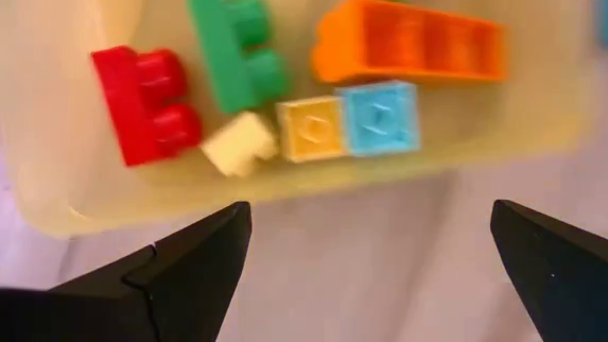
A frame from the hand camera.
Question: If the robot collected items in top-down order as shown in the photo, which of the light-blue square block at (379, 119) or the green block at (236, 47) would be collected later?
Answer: the light-blue square block

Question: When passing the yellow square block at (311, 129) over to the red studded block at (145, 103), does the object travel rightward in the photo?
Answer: no

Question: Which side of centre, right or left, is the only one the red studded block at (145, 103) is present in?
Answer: left

